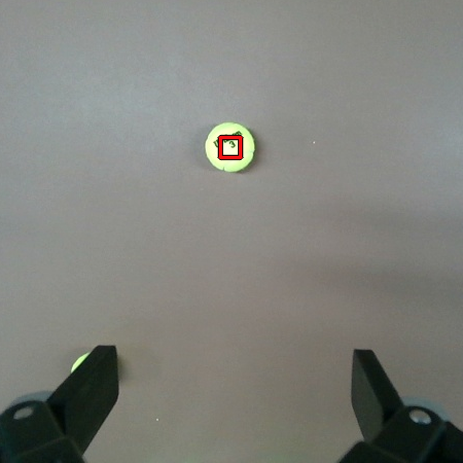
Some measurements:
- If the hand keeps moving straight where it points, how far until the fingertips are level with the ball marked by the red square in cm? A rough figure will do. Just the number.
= 39
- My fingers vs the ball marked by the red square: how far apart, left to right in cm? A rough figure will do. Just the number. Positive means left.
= +3
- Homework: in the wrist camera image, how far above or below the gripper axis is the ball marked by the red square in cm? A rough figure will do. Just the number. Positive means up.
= +13
